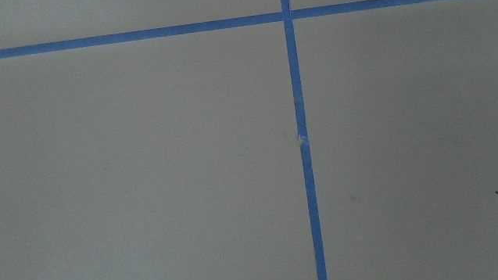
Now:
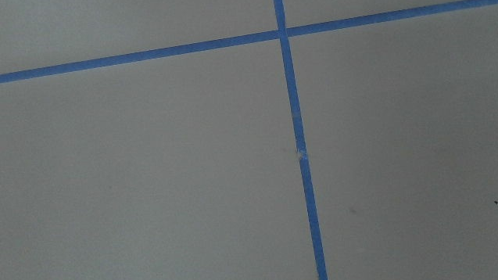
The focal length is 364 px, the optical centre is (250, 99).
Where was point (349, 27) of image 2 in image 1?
[354, 11]
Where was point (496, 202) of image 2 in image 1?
[497, 192]
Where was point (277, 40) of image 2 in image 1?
[281, 22]
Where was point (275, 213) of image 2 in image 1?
[274, 199]
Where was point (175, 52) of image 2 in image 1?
[175, 32]
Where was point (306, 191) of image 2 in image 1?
[306, 177]
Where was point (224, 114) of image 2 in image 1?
[224, 97]
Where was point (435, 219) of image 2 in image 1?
[436, 208]
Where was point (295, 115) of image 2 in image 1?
[297, 100]
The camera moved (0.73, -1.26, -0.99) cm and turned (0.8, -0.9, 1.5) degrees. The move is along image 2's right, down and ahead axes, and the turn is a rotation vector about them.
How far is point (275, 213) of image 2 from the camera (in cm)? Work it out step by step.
In image 1: (274, 199)
Lens distortion: small
Corrected for the turn = (274, 199) rotated by (-0.8, 0.9, -1.5) degrees = (283, 204)
Parallax in y = 204 - 213 = -9 px, too small to triangulate
Estimated depth ≈ 39.7 cm
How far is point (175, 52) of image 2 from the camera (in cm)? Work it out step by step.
In image 1: (175, 32)
Lens distortion: small
Corrected for the turn = (175, 32) rotated by (-0.8, 0.9, -1.5) degrees = (179, 39)
Parallax in y = 39 - 52 = -13 px
Pixels from centre = 39 - 99 = -60 px
Depth = (focal length × move down - pixels from centre × move ahead) / parallax = (364 × (-1.26) - (-60) × (-0.99)) / (-13) = (-458.64 - 59.4) / (-13) = -518.04 / (-13) = 39.8 cm
